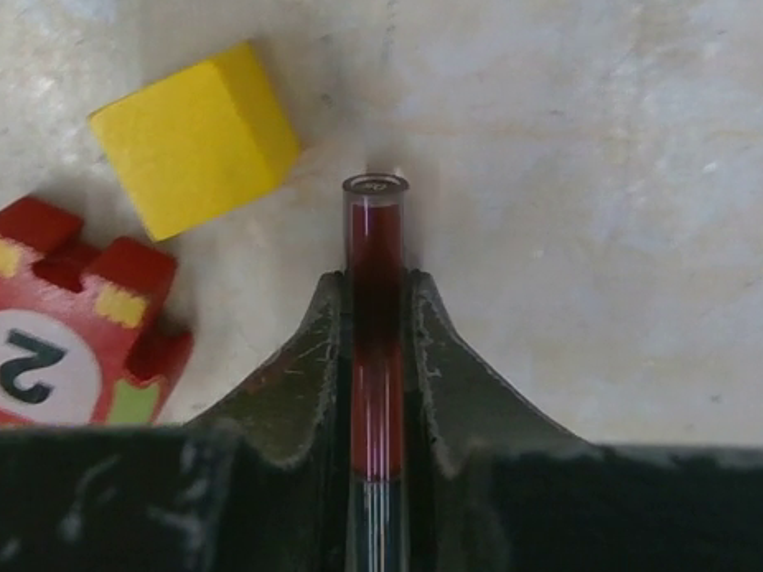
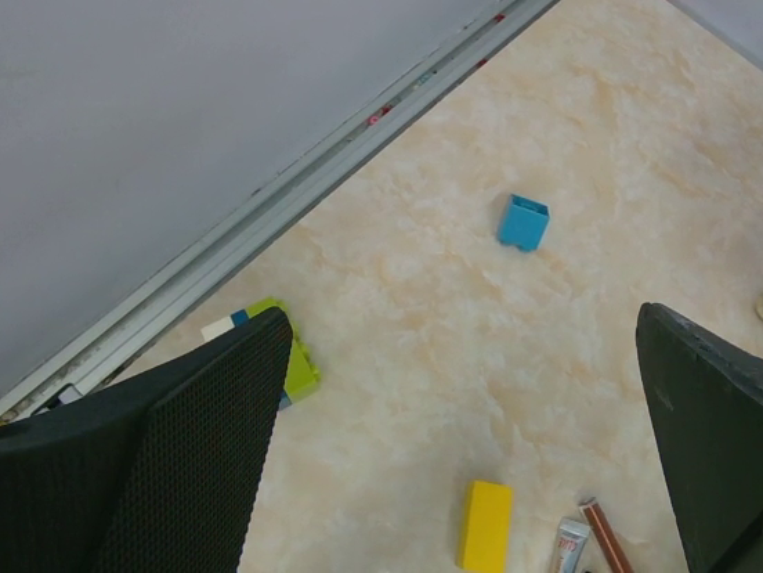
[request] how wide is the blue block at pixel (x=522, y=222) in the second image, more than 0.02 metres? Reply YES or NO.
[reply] YES
